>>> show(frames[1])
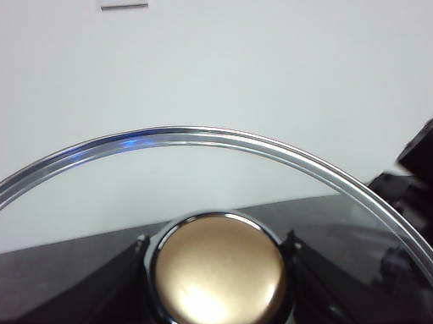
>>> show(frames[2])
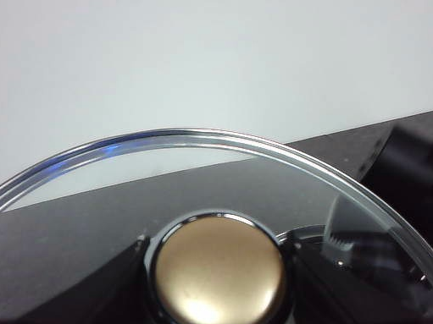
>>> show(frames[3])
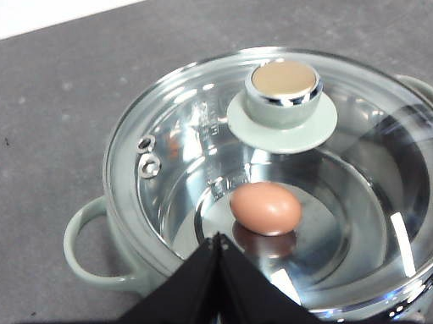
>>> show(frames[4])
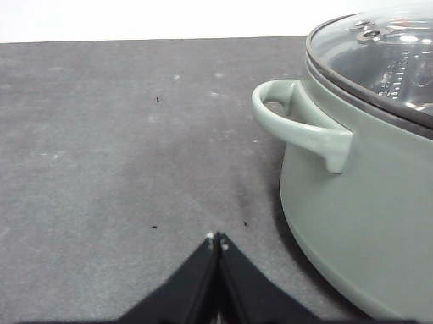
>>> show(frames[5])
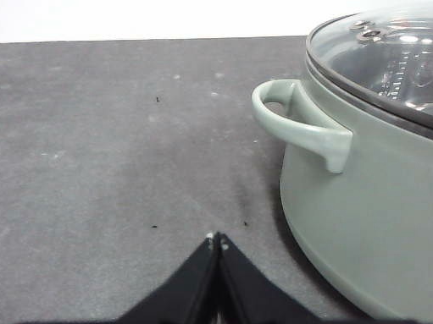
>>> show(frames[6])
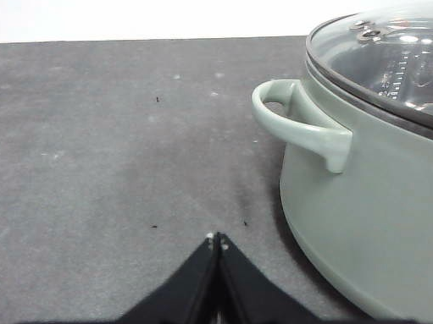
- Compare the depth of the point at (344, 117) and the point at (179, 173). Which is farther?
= point at (179, 173)
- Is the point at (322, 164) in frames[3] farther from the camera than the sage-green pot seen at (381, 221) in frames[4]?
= Yes.
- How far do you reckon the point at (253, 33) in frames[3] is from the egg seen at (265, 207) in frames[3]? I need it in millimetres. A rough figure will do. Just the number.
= 406
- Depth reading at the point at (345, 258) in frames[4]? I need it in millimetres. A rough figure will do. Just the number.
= 220
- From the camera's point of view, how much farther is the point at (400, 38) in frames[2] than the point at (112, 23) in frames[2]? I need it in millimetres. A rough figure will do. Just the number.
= 149
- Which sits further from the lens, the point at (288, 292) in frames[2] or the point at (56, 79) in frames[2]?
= point at (56, 79) in frames[2]
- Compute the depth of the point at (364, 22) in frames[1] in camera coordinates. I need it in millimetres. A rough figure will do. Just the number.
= 776
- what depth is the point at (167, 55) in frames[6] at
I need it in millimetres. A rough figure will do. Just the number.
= 655
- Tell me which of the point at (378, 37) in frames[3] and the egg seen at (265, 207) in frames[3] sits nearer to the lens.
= egg seen at (265, 207) in frames[3]
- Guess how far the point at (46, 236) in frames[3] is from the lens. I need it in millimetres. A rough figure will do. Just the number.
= 405
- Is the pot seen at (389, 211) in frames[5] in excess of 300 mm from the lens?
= No.
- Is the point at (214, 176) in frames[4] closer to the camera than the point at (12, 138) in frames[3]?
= Yes.
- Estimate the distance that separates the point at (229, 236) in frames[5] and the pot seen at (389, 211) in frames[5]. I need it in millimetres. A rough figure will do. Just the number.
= 140
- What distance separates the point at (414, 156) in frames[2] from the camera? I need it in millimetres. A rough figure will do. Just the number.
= 247
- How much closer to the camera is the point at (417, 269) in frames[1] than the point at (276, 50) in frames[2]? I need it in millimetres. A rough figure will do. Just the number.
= 572
